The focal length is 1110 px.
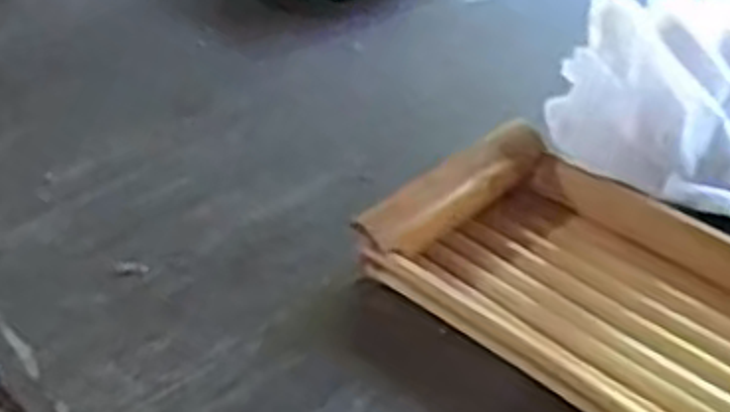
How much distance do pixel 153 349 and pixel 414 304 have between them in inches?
5.20

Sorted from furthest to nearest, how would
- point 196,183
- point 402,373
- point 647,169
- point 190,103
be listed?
point 190,103 → point 196,183 → point 647,169 → point 402,373

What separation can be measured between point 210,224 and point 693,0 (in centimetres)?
29.7

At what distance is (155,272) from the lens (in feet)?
1.96

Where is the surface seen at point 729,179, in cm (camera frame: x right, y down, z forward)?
(18.2, -1.4, 58.1)

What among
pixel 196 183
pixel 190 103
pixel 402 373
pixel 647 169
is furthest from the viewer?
pixel 190 103

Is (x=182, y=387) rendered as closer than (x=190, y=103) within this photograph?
Yes

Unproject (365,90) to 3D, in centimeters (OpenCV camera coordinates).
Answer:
(0.0, -7.4, 71.5)

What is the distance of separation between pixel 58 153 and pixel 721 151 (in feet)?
1.29

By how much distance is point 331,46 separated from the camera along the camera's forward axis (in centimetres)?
76.2

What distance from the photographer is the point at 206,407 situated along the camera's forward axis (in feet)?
1.72

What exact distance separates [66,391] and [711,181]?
1.109ft

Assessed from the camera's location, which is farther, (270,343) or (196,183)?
(196,183)

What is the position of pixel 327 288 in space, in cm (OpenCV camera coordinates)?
(-2.0, 4.2, 58.0)

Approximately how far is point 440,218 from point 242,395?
13.9cm

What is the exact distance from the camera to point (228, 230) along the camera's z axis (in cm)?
62.4

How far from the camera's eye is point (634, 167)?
1.927 ft

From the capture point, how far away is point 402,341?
0.54 m

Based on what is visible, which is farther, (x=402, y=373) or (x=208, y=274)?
(x=208, y=274)

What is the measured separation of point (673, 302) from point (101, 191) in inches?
12.83

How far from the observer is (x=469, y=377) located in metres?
0.52

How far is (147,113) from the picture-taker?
729 millimetres

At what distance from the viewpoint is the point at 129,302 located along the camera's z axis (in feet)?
1.90
